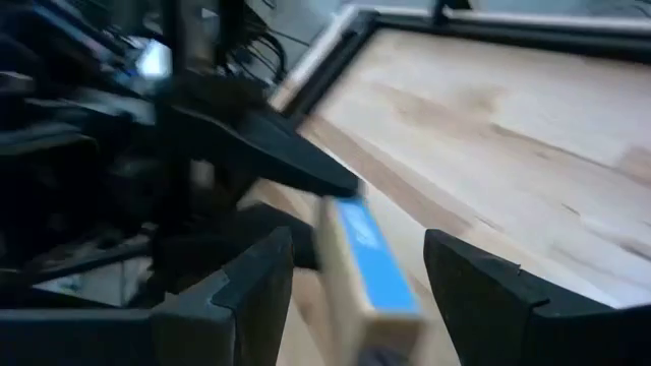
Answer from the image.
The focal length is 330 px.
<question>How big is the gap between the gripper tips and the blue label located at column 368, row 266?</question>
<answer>Approx. 1.0 in</answer>
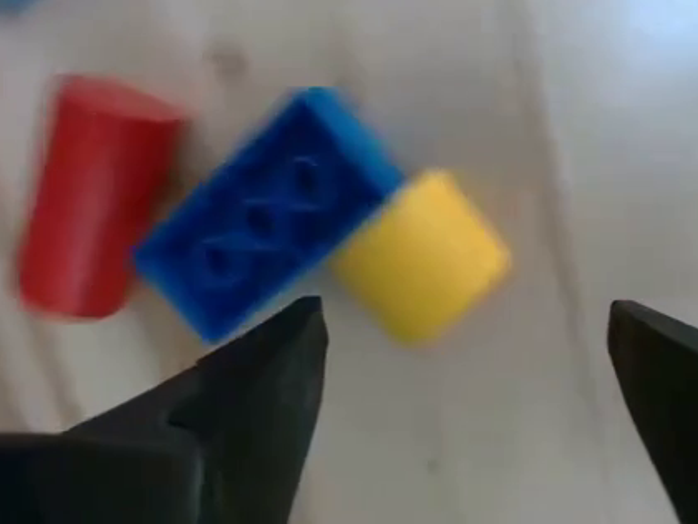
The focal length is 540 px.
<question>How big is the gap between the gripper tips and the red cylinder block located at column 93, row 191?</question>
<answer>Approx. 3.8 in</answer>
